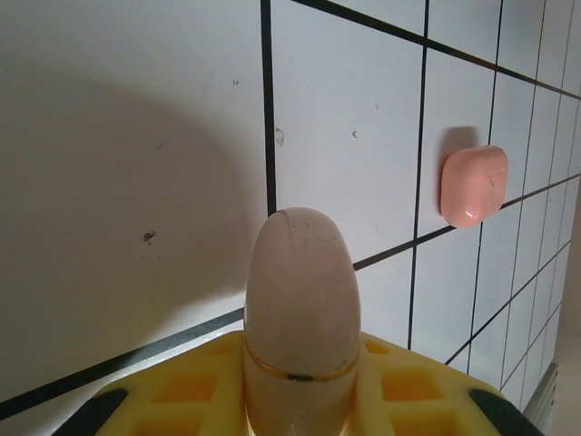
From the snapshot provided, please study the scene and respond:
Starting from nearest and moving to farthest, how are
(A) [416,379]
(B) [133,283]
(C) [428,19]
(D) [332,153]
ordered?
(A) [416,379]
(B) [133,283]
(D) [332,153]
(C) [428,19]

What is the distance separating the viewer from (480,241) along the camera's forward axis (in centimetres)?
26.5

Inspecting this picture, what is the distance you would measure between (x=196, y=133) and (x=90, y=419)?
0.07m

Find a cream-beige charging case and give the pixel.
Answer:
(300, 301)

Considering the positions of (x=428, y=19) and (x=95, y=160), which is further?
(x=428, y=19)

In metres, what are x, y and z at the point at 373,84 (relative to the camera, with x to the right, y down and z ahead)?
(0.035, -0.056, 0.149)

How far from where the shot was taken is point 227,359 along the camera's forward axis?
2.74 inches

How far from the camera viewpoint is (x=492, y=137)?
25.3 centimetres

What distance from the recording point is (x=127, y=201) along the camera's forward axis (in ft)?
0.29

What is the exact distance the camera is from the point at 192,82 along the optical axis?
3.72 inches

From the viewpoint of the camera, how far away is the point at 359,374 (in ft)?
0.21

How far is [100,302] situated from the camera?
86mm

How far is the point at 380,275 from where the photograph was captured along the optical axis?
0.571 feet

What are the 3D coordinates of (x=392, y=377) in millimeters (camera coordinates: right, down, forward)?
(19, 29, 66)

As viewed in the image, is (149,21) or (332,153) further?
(332,153)

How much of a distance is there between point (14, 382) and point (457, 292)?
0.24 m

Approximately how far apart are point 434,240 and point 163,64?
17.5 cm

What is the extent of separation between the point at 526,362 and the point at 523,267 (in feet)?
0.54
